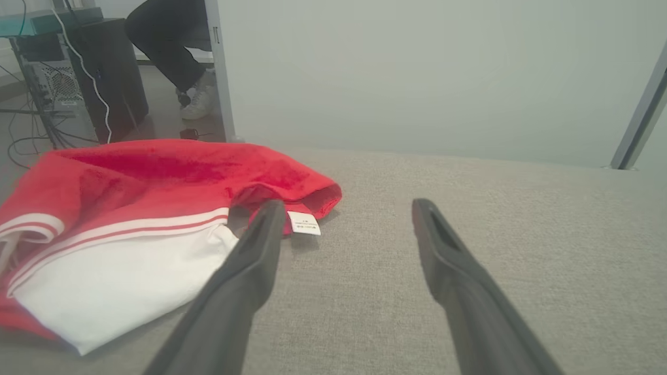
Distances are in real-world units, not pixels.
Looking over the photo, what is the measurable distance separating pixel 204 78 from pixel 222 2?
1064 mm

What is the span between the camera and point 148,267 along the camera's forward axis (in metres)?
0.241

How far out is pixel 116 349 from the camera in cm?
21.8

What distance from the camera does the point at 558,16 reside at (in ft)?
1.989

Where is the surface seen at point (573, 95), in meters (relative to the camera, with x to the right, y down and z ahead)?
(0.541, -0.209, 0.676)

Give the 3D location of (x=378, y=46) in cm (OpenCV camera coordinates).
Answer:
(9.8, -30.7, 69.1)

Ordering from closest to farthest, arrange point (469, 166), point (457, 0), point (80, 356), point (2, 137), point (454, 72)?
1. point (80, 356)
2. point (469, 166)
3. point (457, 0)
4. point (454, 72)
5. point (2, 137)

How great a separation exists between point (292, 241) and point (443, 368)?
16.1cm

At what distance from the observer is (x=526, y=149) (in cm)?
75.6

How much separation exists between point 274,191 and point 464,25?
1.906ft

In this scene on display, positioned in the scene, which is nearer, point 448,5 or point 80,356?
point 80,356

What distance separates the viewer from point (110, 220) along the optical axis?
0.252 metres

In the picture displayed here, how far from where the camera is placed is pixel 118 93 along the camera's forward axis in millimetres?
1382

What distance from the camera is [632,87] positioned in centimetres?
64.7

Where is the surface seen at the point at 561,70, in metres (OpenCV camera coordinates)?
(0.497, -0.256, 0.656)

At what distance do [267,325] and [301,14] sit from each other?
65.0cm

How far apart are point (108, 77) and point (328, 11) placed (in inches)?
43.02

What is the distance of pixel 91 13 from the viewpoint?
1.250 m

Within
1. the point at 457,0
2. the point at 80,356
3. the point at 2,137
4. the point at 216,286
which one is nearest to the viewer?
the point at 216,286

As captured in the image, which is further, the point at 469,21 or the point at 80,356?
the point at 469,21

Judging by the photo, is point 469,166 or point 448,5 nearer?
point 469,166

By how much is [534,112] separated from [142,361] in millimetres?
824

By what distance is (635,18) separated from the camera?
1.912 ft
